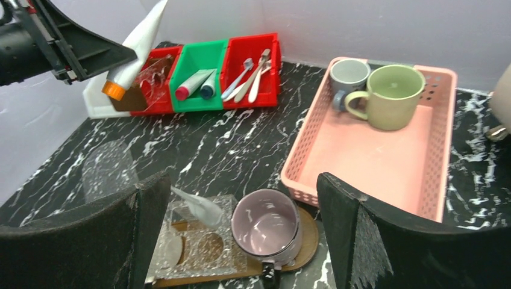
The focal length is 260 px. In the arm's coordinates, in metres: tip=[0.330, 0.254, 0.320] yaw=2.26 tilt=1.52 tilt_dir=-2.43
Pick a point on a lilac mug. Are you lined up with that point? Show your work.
Lilac mug: at (265, 222)
Spot straight below the gripper: (300, 277)
Error right in the picture ≈ -0.043 m
Error up in the picture ≈ 0.074 m
Picture right, in the arm's axes = (cos(yaw), sin(yaw)) = (cos(2.26), sin(2.26)) = (-0.636, 0.772)
Picture up, in the arm's axes = (-sin(yaw), cos(yaw)) = (-0.772, -0.636)
Move = error right × picture right + error up × picture up = -0.043 × (-0.636, 0.772) + 0.074 × (-0.772, -0.636) = (-0.030, -0.080) m
New position = tip + move = (0.330, 0.254) + (-0.030, -0.080) = (0.300, 0.174) m
Distance to move = √((-0.030)² + (-0.080)²) = 0.085 m
Lined up (within 0.02 m)? 0.085 ≥ 0.02, so no
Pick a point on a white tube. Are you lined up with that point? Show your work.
White tube: at (121, 76)
Spot straight below the gripper: (300, 277)
Error right in the picture ≈ -0.198 m
Error up in the picture ≈ 0.222 m
Picture right, in the arm's axes = (cos(yaw), sin(yaw)) = (cos(2.26), sin(2.26)) = (-0.636, 0.772)
Picture up, in the arm's axes = (-sin(yaw), cos(yaw)) = (-0.772, -0.636)
Move = error right × picture right + error up × picture up = -0.198 × (-0.636, 0.772) + 0.222 × (-0.772, -0.636) = (-0.045, -0.294) m
New position = tip + move = (0.330, 0.254) + (-0.045, -0.294) = (0.285, -0.040) m
Distance to move = √((-0.045)² + (-0.294)²) = 0.297 m
Lined up (within 0.02 m)? 0.297 ≥ 0.02, so no
